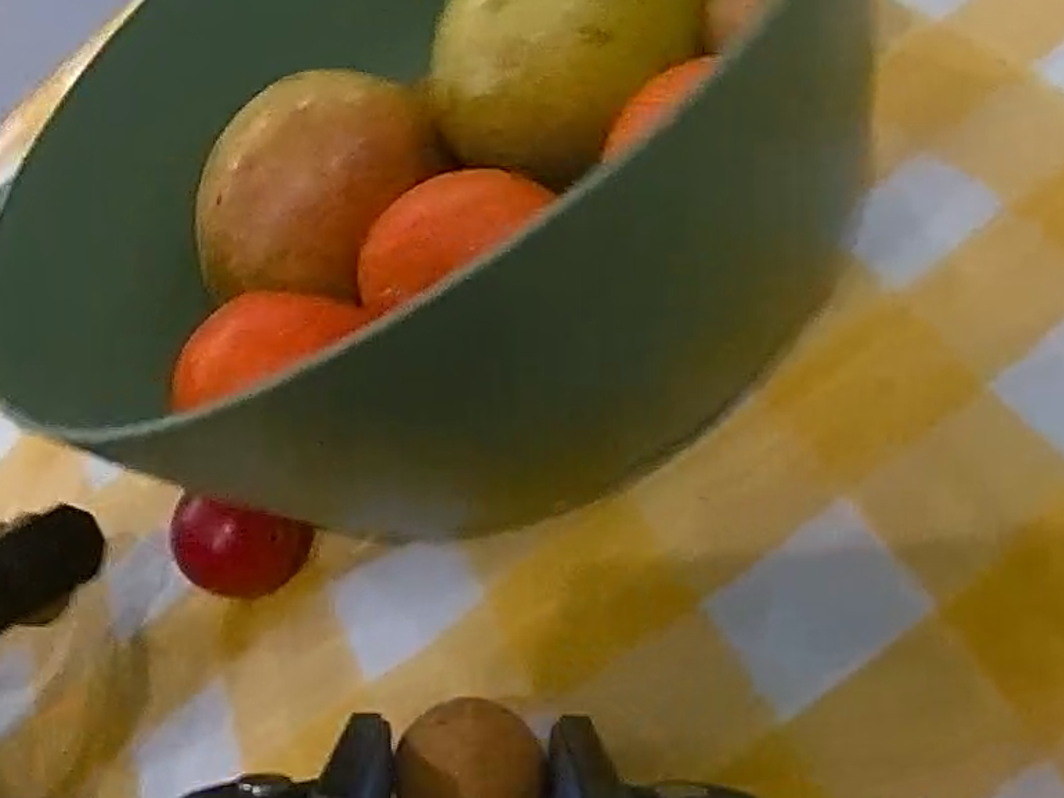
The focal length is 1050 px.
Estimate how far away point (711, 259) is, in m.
0.14
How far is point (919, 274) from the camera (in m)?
0.18
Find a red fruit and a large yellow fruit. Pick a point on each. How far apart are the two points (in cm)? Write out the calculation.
Red fruit: pixel (241, 545), depth ≈ 21.8 cm
Large yellow fruit: pixel (566, 43), depth ≈ 19.1 cm
Difference in the image plane ≈ 12.0 cm
Depth difference = 21.8 − 19.1 = 2.7 cm
Straight-line distance = √(difference in the image plane² + depth difference²) = √(12.0² + 2.7²) = 12.3 cm
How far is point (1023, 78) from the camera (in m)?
0.19
